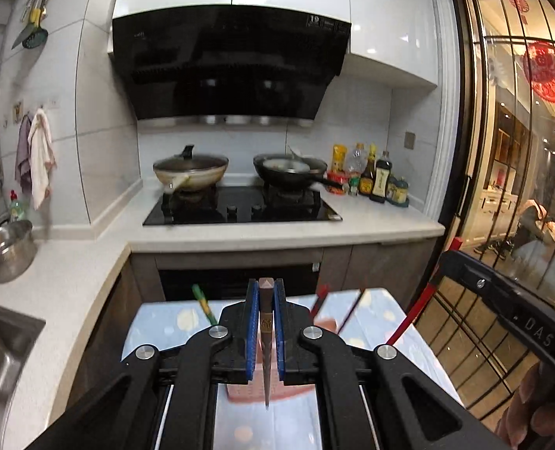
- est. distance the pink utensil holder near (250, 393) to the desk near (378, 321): 37 centimeters
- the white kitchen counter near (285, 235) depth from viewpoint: 79 centimeters
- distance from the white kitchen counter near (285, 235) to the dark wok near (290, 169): 28 centimeters
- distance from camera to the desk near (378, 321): 54 centimeters
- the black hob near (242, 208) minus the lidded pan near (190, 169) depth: 13 centimeters
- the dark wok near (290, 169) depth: 91 centimeters
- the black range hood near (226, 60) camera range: 71 centimeters
